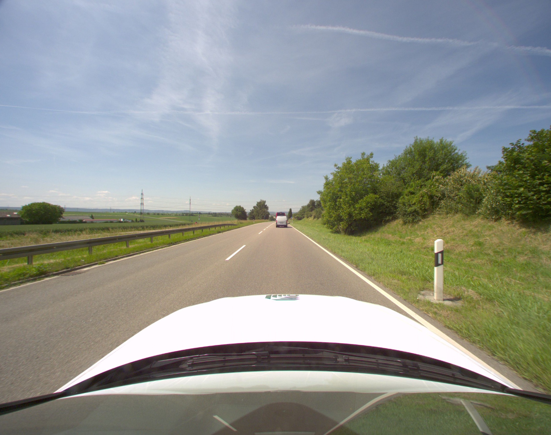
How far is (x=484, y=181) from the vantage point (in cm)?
1075

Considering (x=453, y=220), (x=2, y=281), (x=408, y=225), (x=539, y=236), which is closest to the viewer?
(x=2, y=281)

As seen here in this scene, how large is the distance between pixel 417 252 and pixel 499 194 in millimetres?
4213

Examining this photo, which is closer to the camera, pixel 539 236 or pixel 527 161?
pixel 539 236

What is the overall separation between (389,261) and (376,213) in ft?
43.8

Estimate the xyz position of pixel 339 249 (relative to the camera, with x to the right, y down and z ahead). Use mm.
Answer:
(2650, 1435, 9110)

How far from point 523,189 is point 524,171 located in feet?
3.68

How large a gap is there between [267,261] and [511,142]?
10101 mm

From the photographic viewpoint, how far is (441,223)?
36.6 ft

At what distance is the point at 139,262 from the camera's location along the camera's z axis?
727cm

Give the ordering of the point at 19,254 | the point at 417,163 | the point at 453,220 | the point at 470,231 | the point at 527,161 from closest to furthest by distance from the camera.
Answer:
the point at 19,254 < the point at 527,161 < the point at 470,231 < the point at 453,220 < the point at 417,163

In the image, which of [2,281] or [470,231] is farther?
[470,231]

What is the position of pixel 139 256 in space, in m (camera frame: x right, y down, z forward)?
(-5.84, 1.65, 8.61)

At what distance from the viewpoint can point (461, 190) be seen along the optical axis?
1140cm

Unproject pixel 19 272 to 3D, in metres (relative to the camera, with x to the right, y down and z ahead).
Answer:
(-6.55, 1.41, 5.21)

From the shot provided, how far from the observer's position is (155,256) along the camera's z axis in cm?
844

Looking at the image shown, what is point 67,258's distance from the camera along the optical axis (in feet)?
22.7

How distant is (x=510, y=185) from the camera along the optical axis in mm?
7289

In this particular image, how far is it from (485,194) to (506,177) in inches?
81.0

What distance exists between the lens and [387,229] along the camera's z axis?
15.3 meters

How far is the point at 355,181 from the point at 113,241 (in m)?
19.0

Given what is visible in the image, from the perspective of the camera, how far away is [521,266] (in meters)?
5.81

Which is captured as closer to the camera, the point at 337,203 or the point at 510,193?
the point at 510,193
